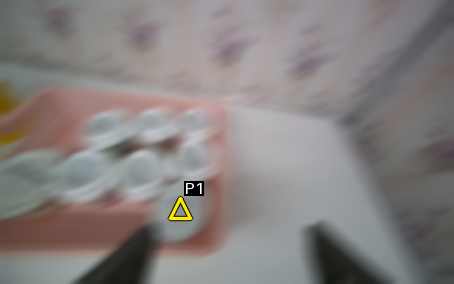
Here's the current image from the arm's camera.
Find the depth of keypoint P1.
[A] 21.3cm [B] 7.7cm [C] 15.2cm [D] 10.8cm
A
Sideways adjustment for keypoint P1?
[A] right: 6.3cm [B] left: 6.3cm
B
